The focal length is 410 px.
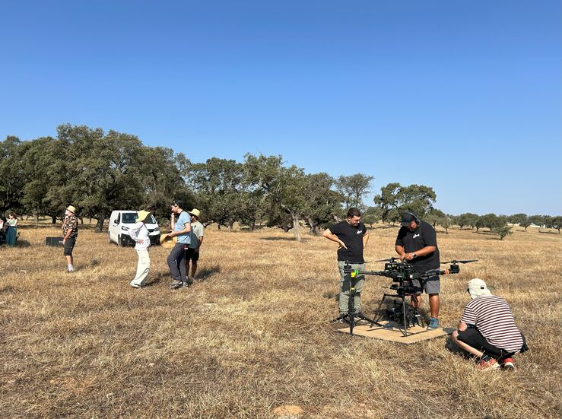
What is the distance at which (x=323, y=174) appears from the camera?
5806 cm

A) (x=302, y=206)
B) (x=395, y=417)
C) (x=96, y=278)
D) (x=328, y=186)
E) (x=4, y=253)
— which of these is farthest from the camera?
(x=328, y=186)

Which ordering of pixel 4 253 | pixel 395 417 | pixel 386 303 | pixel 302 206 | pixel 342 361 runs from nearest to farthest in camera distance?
pixel 395 417 < pixel 342 361 < pixel 386 303 < pixel 4 253 < pixel 302 206

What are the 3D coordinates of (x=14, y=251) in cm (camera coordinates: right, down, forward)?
(-1008, 158, 1546)

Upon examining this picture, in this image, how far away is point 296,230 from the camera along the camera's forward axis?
99.9 ft

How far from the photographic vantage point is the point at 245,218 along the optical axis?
186ft

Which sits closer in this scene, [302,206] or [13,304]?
[13,304]

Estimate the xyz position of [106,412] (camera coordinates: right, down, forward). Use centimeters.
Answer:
(-154, 179, 359)

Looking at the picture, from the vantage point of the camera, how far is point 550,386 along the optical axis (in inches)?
167

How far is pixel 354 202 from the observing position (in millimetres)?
63844

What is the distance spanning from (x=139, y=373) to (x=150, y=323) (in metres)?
2.02

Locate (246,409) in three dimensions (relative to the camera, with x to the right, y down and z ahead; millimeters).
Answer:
(-305, 1781, 3635)

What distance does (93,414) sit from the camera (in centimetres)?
356

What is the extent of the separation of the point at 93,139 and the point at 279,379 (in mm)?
36601

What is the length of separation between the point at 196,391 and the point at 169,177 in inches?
1542

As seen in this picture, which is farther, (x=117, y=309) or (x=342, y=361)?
(x=117, y=309)

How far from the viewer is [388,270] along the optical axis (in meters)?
6.06

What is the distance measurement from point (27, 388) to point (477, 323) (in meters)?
4.96

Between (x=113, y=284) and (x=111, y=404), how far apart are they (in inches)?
255

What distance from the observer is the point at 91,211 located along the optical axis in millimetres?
35938

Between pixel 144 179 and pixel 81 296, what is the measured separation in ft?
107

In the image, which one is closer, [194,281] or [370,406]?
[370,406]

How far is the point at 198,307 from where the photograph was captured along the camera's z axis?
24.8 ft
